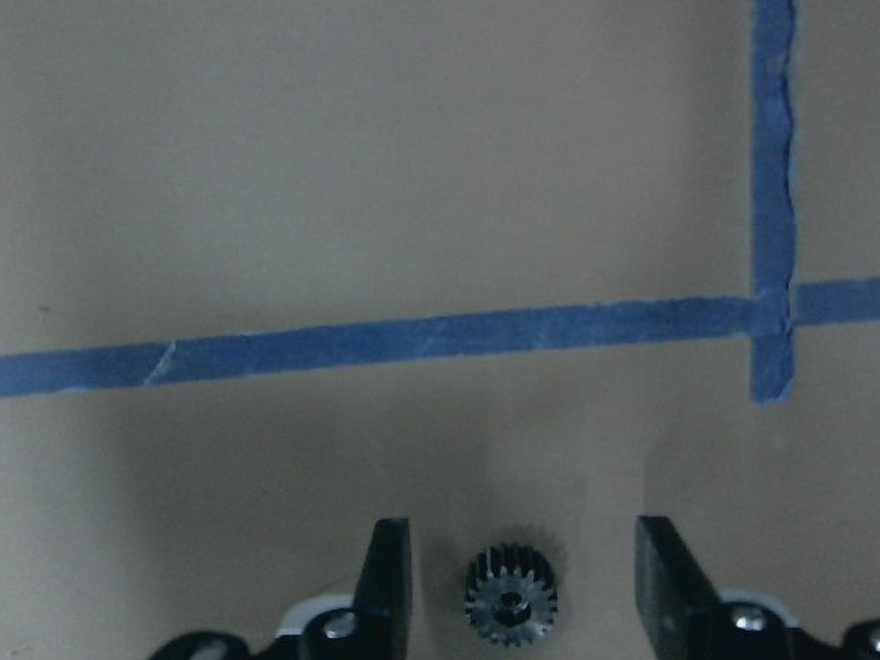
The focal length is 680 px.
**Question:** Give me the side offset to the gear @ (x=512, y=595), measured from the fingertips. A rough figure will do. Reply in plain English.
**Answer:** It's 2 mm to the left.

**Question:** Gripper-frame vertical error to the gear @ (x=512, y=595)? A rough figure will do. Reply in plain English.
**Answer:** A correction of 13 mm down.

